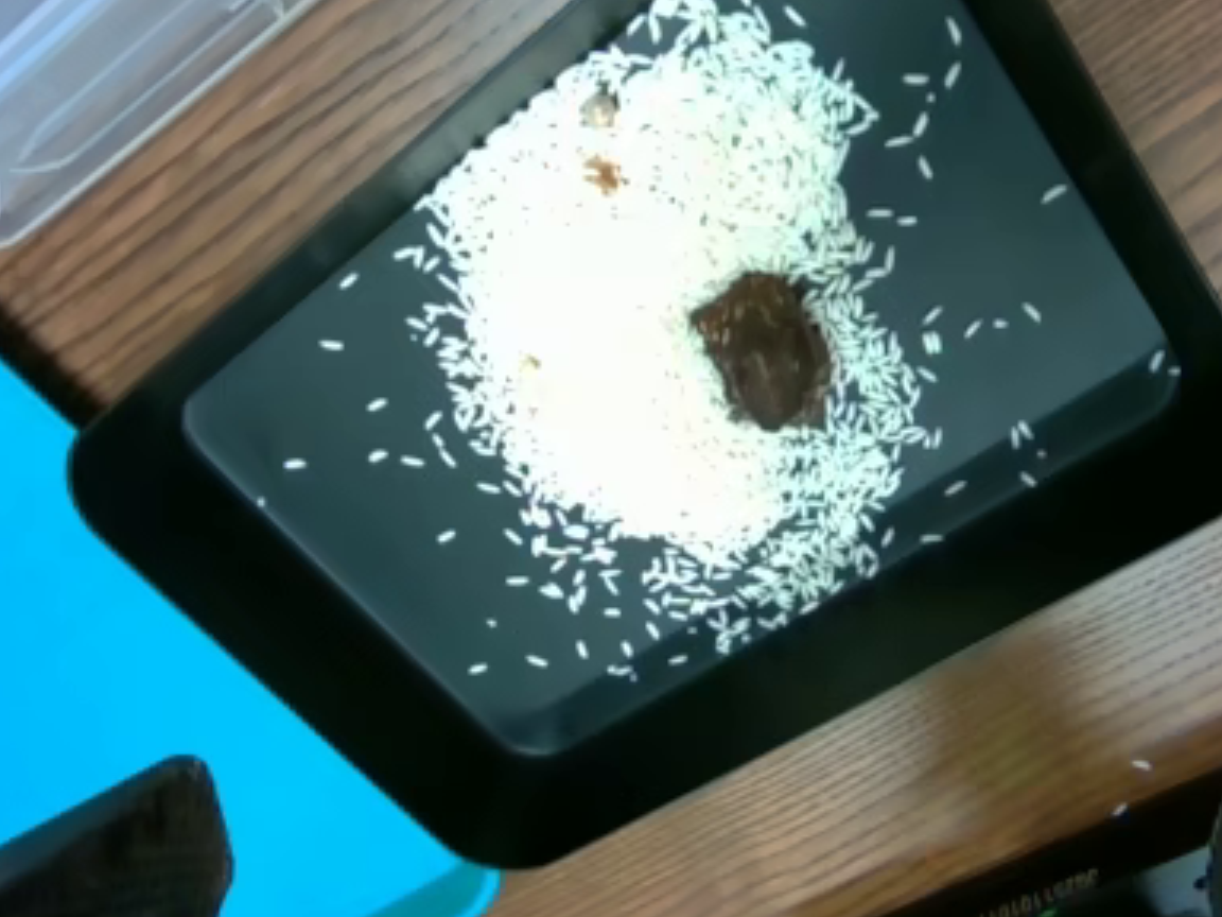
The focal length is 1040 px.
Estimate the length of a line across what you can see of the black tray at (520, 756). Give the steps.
Physical size ~ 19.9 cm
Edges: (471, 93), (828, 718)
Size in pixels = sqrt((828 - 471)**2 + (718 - 93)**2) = 720 px
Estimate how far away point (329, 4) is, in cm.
25.7
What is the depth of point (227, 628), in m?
0.30
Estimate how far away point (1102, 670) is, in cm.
33.0
